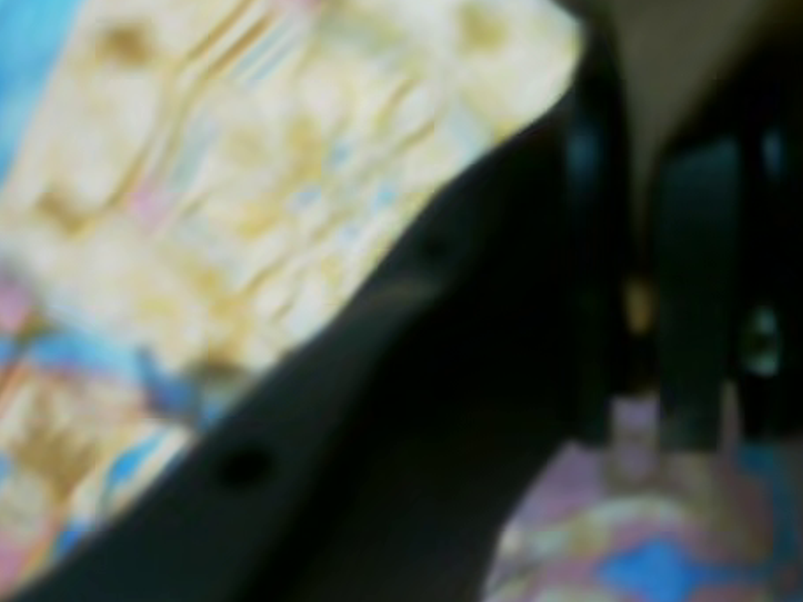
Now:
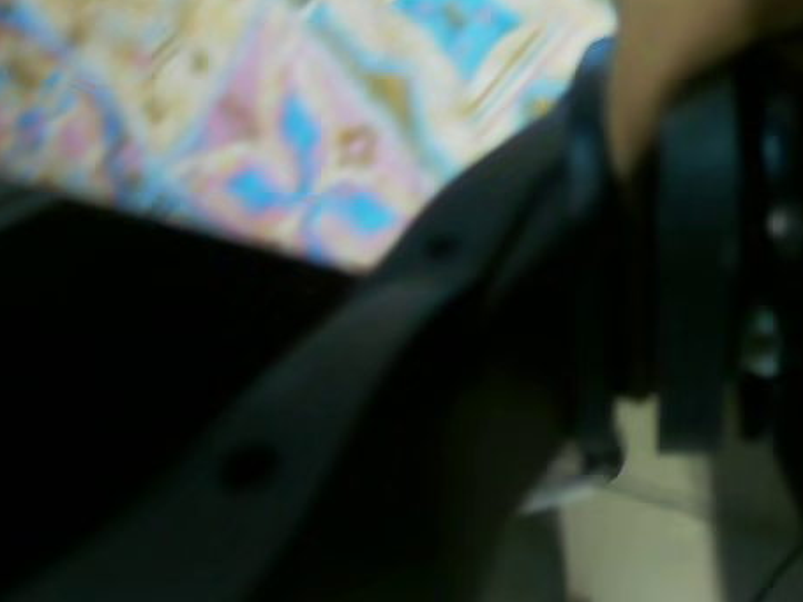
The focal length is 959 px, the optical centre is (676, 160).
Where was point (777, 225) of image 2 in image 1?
on the gripper
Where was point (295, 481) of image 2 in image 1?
on the gripper
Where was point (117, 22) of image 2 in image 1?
out of view
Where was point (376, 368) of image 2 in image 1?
on the gripper
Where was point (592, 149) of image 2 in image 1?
on the gripper
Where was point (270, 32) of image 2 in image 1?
out of view
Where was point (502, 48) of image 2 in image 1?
out of view
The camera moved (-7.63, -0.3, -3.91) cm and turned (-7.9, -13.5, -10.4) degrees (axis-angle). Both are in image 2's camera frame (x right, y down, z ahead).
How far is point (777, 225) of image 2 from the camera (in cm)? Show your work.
In image 1: it moves with the camera, so can't triangulate
Depth by eye ≈ 9.3 cm
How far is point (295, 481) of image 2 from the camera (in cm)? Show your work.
In image 1: it moves with the camera, so can't triangulate
Depth by eye ≈ 6.1 cm
